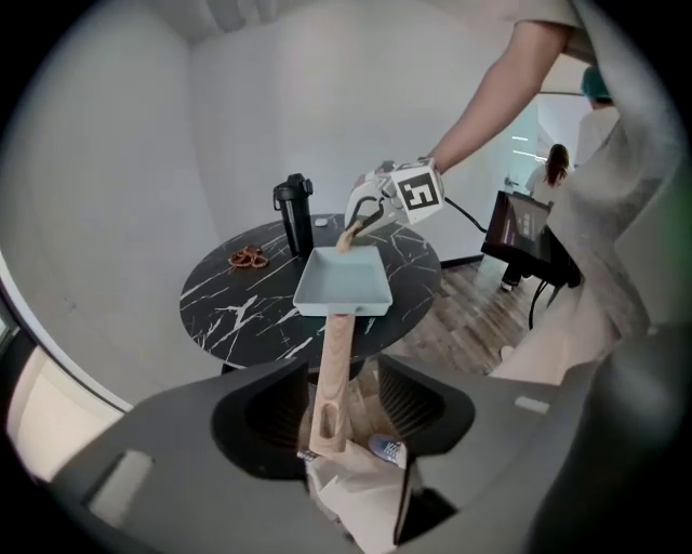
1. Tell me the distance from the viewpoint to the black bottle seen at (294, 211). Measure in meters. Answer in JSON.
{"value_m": 0.383}
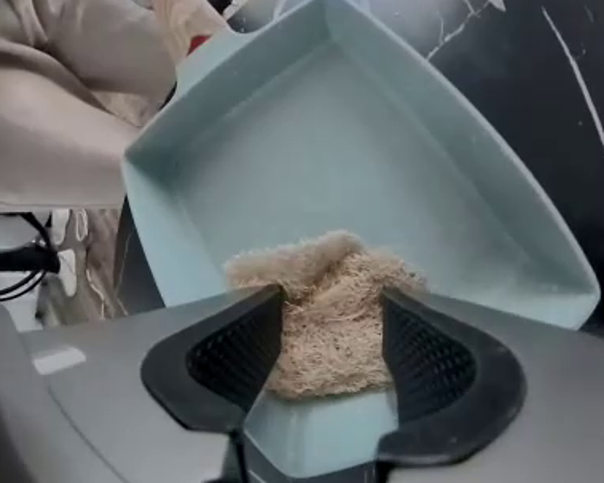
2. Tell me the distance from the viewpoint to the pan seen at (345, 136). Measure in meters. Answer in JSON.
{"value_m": 0.118}
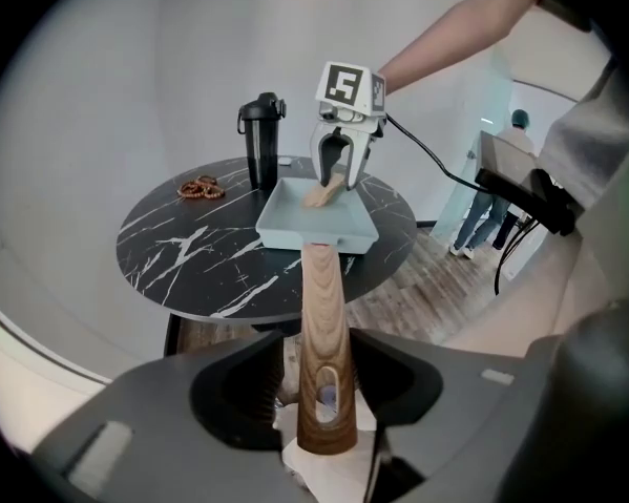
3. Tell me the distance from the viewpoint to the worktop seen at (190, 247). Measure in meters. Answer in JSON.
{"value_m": 0.203}
